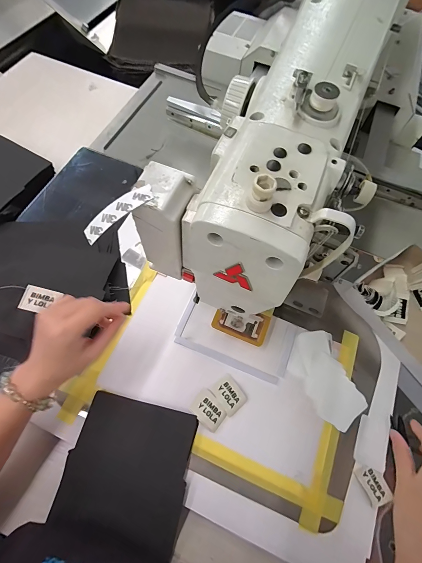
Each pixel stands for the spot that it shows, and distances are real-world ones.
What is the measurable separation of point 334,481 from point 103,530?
0.30 metres

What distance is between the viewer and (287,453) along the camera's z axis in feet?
1.25

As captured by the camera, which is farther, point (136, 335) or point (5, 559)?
point (136, 335)

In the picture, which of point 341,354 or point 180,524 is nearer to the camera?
point 180,524

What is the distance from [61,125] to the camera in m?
0.66

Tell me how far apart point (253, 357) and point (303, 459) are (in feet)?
0.48

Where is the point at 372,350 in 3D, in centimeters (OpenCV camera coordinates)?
(25.1, 10.8, 44.2)

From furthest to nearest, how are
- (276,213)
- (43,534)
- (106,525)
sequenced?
(106,525) > (43,534) > (276,213)

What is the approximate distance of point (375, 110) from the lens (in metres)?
0.60

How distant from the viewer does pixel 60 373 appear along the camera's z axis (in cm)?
30.7

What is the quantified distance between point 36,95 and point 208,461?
0.82 metres

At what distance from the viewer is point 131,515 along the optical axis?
14.26 inches

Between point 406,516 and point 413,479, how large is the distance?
0.04 metres

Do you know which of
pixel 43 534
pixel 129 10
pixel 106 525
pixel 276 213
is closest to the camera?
pixel 276 213

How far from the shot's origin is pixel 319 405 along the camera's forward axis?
405 mm

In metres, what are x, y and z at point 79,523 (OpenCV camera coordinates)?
(-0.163, 0.302, 0.355)

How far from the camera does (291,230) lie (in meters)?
0.21

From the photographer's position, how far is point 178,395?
0.40 metres

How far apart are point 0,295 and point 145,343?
7.93 inches

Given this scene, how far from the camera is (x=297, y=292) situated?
44.3 cm

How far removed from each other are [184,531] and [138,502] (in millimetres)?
67

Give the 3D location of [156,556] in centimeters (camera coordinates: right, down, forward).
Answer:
(-6.6, 33.1, 34.2)

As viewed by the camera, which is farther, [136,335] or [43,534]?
[136,335]
